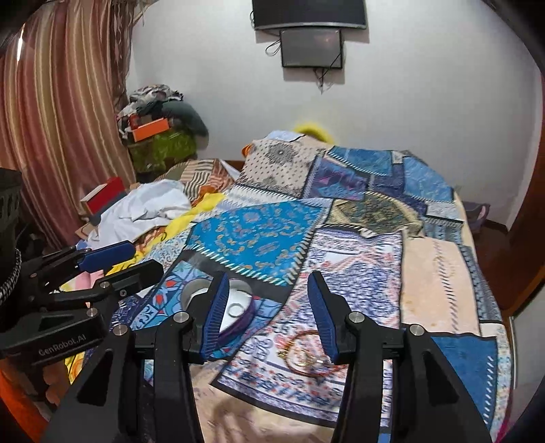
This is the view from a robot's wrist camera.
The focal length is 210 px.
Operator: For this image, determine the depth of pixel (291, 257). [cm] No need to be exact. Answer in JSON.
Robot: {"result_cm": 34}
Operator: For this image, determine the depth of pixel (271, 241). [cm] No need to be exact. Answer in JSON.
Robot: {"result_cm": 37}
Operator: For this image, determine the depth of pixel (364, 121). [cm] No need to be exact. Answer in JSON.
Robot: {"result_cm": 119}
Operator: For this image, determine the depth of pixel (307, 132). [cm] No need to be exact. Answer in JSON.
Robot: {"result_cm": 139}
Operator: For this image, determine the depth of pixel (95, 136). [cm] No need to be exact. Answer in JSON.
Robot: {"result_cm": 120}
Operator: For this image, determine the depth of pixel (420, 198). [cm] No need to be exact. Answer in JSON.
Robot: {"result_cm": 53}
